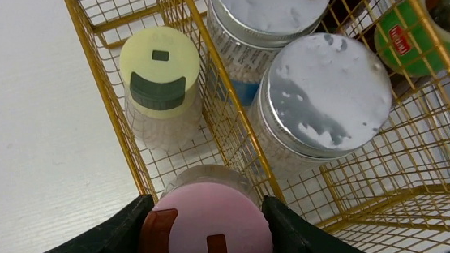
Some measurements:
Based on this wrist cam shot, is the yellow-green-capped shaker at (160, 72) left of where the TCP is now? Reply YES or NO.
YES.
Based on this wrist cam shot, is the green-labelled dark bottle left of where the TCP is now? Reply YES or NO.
NO.
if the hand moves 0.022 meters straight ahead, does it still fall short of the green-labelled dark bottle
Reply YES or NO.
YES.
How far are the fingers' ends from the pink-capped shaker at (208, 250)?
The pink-capped shaker at (208, 250) sits 0.044 meters from the gripper's fingertips.
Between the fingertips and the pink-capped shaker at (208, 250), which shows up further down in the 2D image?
In the 2D image, the pink-capped shaker at (208, 250) appears further down.
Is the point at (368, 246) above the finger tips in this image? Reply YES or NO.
NO.
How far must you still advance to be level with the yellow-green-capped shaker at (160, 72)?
For the fingertips to be even with the yellow-green-capped shaker at (160, 72), the arm must advance 0.072 meters.
